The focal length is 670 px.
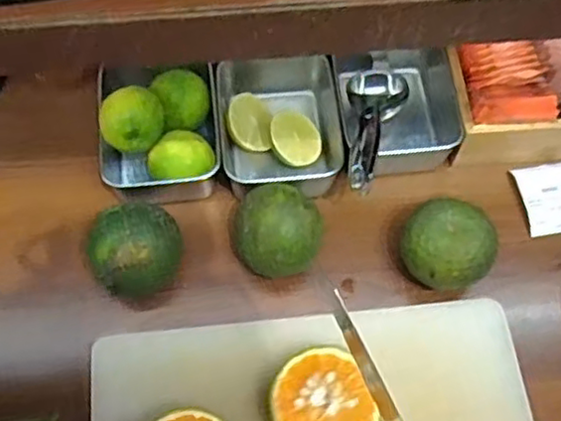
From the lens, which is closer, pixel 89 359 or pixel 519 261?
pixel 89 359

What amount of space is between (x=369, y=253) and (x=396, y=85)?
165mm

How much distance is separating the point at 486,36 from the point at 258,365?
1.088 ft

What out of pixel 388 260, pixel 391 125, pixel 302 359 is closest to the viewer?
pixel 302 359

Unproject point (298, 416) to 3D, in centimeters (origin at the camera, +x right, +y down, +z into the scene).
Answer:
(1.3, 15.4, 50.1)

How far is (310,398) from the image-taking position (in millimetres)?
506

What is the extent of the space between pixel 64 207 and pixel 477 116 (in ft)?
1.261

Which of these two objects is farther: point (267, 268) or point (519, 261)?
point (519, 261)

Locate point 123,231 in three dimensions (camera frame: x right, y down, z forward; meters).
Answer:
(-0.127, 0.017, 0.537)

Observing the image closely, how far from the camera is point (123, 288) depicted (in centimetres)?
54.2

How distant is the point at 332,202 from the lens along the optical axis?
0.619 meters

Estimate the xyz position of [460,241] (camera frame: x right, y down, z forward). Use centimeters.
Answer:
(14.3, 2.5, 53.8)

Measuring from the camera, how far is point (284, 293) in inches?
23.29

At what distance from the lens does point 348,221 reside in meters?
0.613

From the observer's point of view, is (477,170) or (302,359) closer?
(302,359)

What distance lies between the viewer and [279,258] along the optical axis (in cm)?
53.9

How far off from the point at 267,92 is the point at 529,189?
261 mm

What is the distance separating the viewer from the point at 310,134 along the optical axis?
25.02 inches

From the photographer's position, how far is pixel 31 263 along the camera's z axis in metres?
0.599

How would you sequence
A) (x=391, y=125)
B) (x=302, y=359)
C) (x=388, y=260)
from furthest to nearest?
(x=391, y=125) → (x=388, y=260) → (x=302, y=359)

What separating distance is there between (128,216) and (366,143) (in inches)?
8.25

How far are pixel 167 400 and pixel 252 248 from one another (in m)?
0.141

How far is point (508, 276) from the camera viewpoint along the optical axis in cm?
59.9
